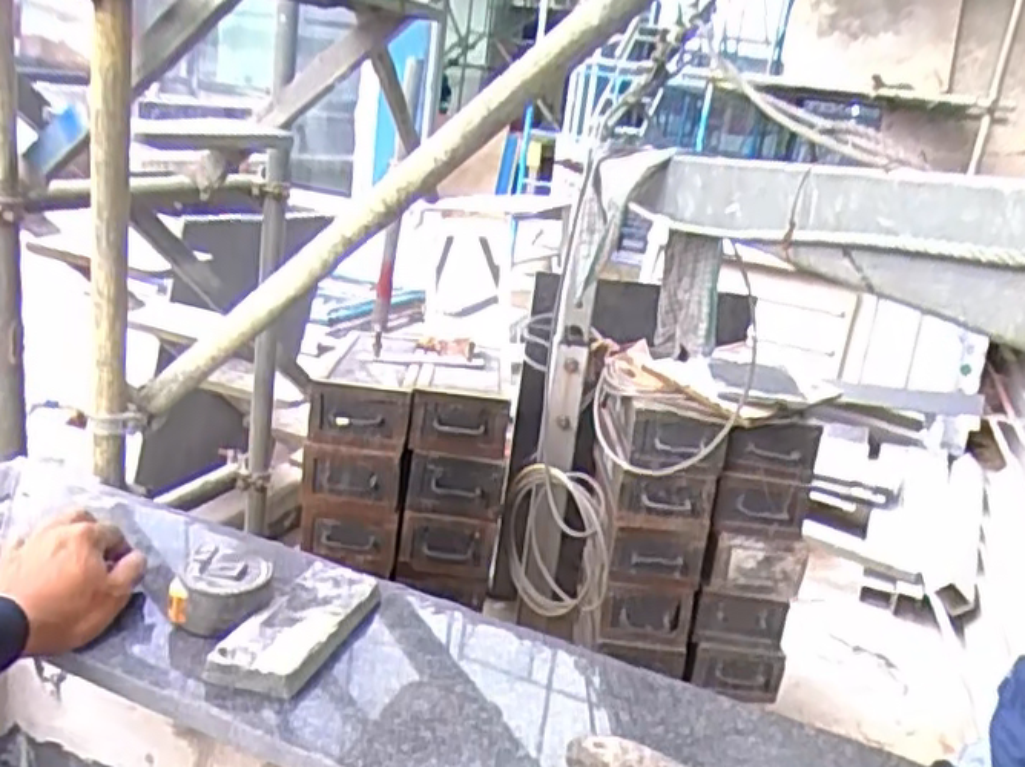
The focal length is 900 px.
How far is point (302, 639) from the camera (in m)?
0.651
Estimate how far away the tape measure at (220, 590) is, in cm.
67.5
